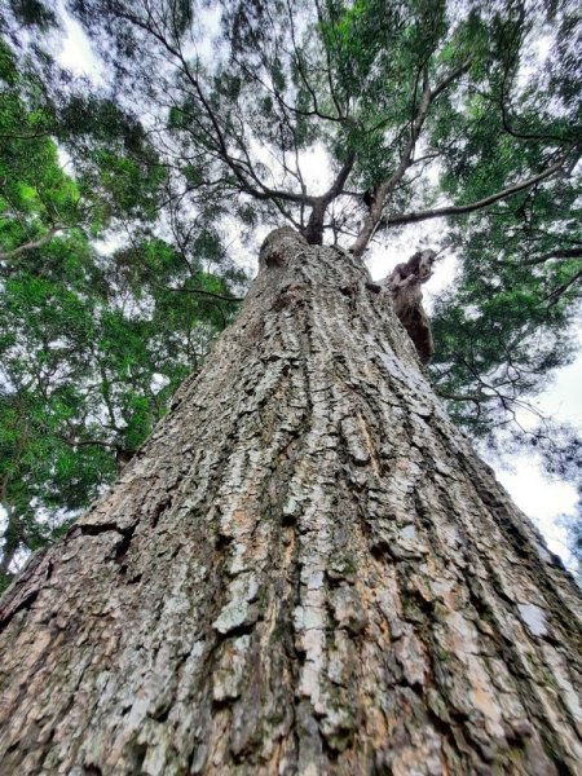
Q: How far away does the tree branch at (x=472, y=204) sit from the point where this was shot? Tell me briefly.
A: The distance from the camera to the tree branch at (x=472, y=204) is 489 cm.
